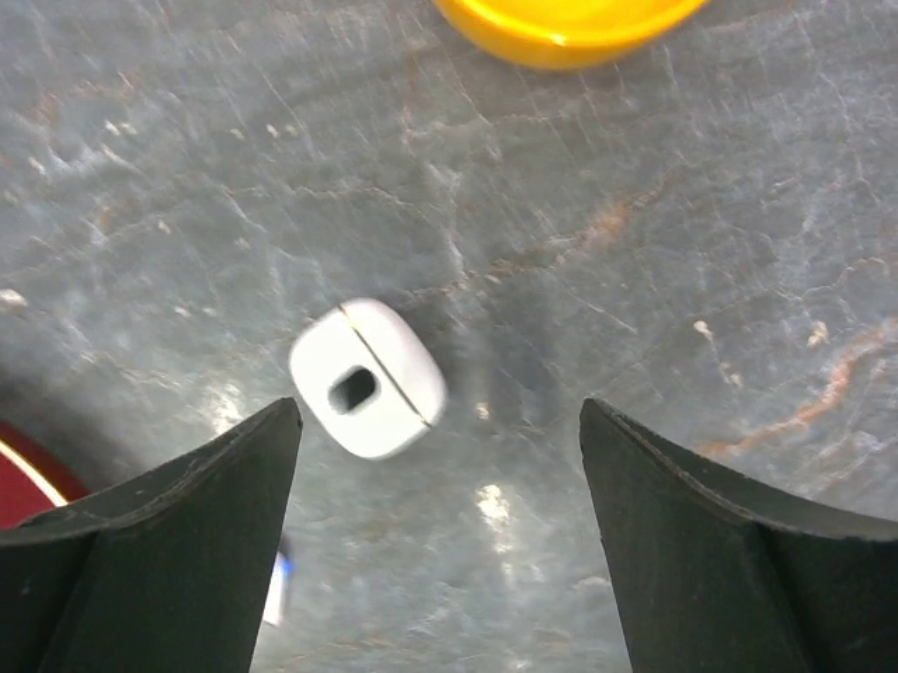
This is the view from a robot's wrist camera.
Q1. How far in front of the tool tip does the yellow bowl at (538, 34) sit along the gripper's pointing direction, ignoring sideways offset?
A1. approximately 8.6 cm

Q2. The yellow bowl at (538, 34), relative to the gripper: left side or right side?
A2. right

